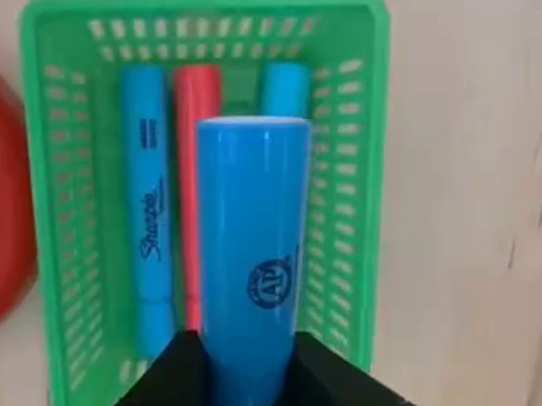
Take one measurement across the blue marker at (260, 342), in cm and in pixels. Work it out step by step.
Actual size: about 1.5 cm
Endpoints: (203, 342), (293, 342)
Apparent size = 293 - 203 = 90 px
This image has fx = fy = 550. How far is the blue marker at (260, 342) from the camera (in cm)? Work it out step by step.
Depth = focal length * actual size / apparent size = 550 * 1.5 / 90 = 9.2 cm
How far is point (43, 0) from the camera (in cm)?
16.3
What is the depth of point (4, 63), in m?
0.220
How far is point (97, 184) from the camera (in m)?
0.222
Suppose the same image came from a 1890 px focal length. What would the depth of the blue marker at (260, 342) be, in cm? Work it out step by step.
Depth = focal length * actual size / apparent size = 1890 * 1.5 / 90 = 31.5 cm
